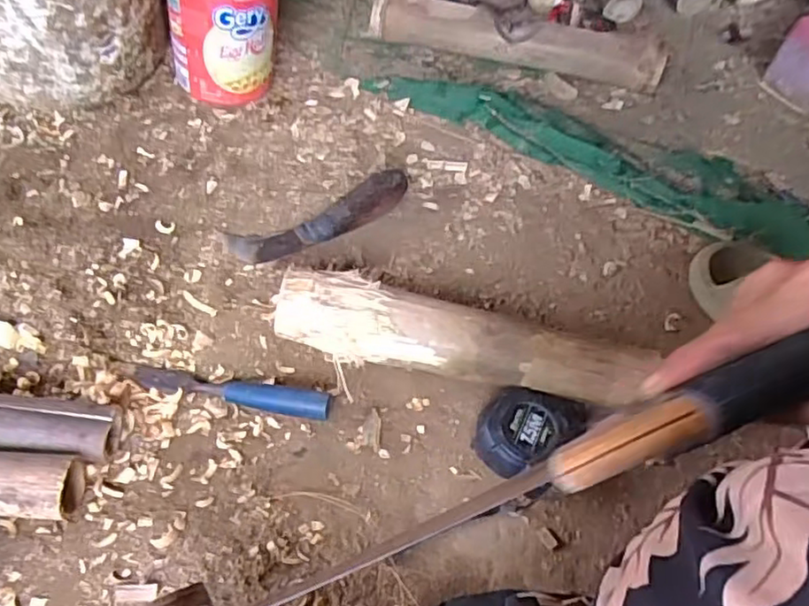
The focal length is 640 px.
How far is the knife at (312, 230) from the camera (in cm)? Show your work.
Opposite edges: (234, 256), (409, 182)
Physical size parallel to the image plane ~ 21.2 cm
Size in the image = sqrt((409 - 234)**2 + (256 - 182)**2) = 190 px
Distance = focal length * physical size / size in the image = 640 * 21.2 / 190 = 71.4 cm
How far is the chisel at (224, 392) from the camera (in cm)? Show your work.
Opposite edges: (123, 373), (333, 402)
Physical size parallel to the image plane ~ 20.0 cm
Size in the image = sqrt((333 - 123)**2 + (402 - 373)**2) = 212 px
Distance = focal length * physical size / size in the image = 640 * 20.0 / 212 = 60.4 cm
